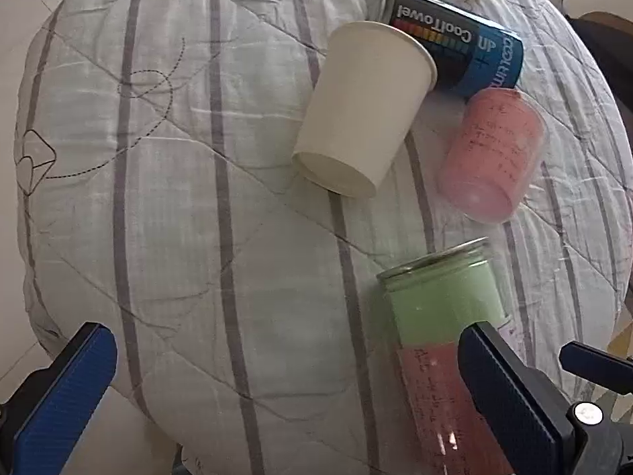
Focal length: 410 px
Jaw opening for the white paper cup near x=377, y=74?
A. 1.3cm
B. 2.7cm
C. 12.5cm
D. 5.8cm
D
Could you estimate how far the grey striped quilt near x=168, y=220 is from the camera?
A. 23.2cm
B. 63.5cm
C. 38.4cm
A
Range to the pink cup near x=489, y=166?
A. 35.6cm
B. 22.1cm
B
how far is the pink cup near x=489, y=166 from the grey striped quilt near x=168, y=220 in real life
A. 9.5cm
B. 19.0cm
B
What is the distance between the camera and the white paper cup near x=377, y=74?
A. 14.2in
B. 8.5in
B
